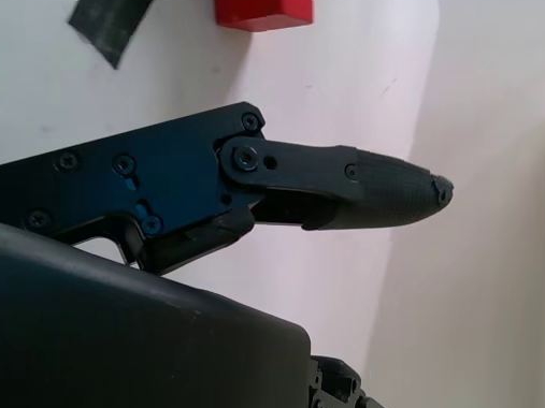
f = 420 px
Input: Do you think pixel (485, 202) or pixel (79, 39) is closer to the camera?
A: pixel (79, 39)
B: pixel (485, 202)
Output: A
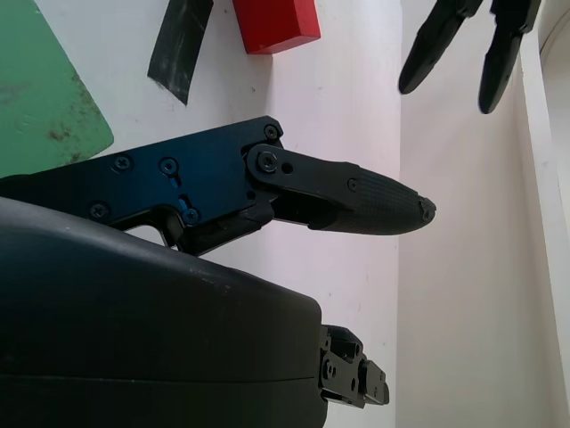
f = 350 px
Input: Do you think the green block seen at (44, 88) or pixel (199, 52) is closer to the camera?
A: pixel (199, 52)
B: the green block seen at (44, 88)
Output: B
